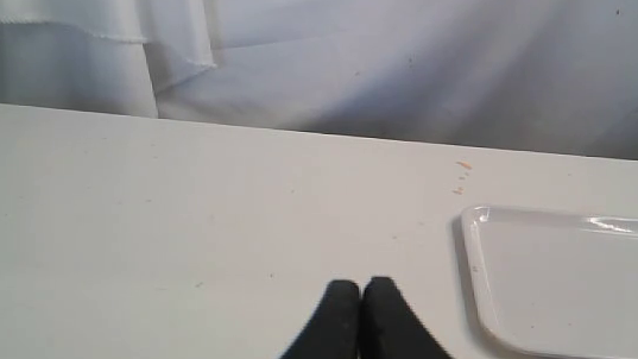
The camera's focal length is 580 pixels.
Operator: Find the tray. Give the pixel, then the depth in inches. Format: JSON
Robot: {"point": [484, 309], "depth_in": 17}
